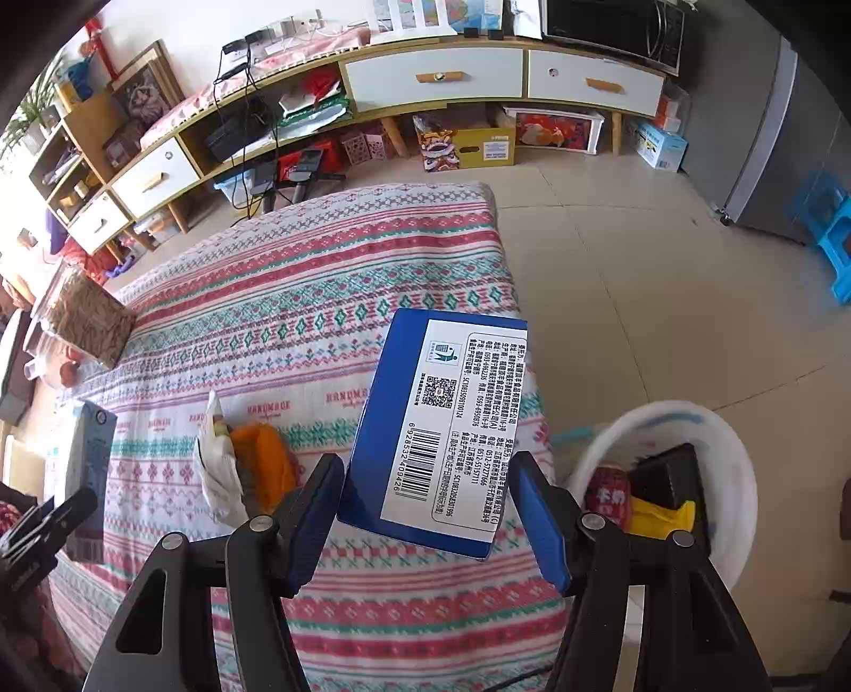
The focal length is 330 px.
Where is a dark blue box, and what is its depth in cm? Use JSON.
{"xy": [436, 426], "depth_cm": 11.4}
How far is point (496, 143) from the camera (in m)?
0.743
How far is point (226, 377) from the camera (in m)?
0.242
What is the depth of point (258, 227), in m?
0.318
